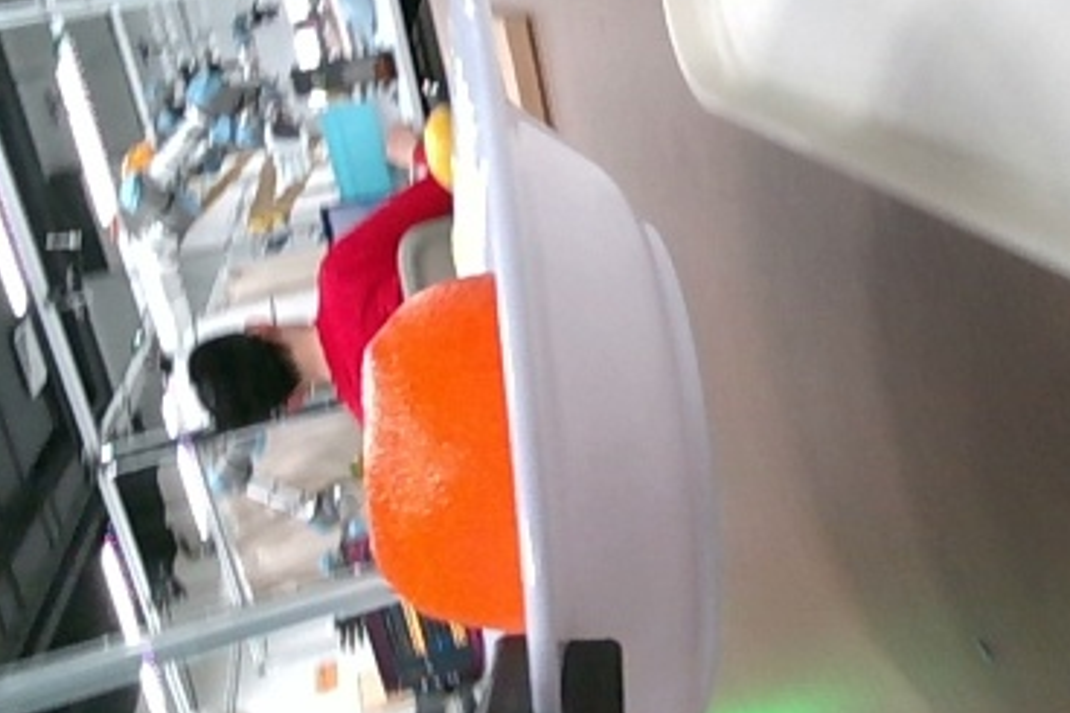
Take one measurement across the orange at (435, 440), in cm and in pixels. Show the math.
Physical size ≈ 6.3 cm
Opposite edges: (423, 291), (450, 624)
Size in pixels = √((450 - 423)² + (624 - 291)²) = 334 px
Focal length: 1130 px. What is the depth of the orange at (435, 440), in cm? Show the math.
Depth = focal length × physical size / size in pixels = 1130 × 6.3 / 334 = 21.3 cm
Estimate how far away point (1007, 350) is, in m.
0.26
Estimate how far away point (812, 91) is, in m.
0.32
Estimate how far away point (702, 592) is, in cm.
17.3
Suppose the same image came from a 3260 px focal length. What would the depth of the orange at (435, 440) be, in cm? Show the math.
Depth = focal length × physical size / size in pixels = 3260 × 6.3 / 334 = 61.5 cm
